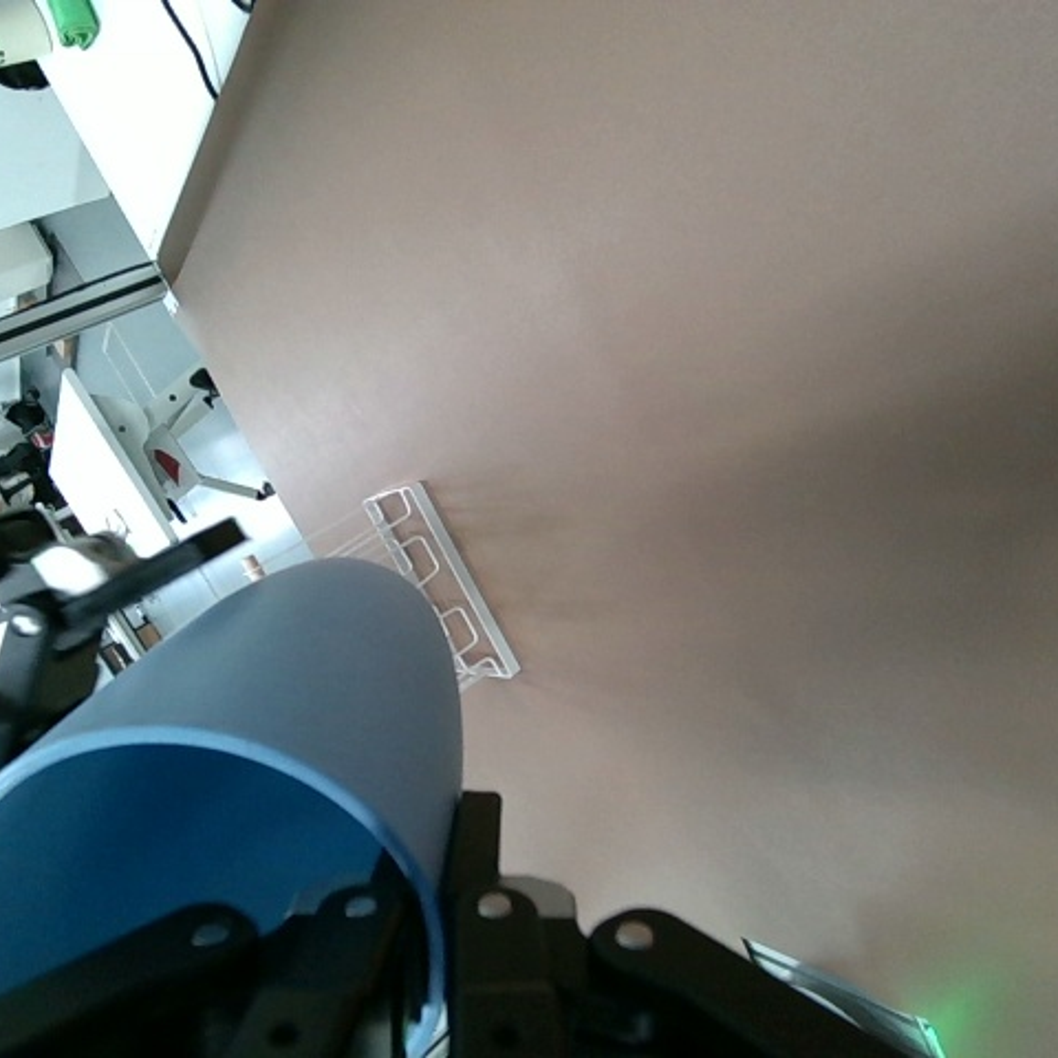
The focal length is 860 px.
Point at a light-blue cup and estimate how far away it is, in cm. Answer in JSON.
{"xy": [276, 748], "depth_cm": 11.4}
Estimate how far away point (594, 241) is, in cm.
52.2
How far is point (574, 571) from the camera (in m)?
0.74
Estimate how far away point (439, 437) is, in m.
0.80
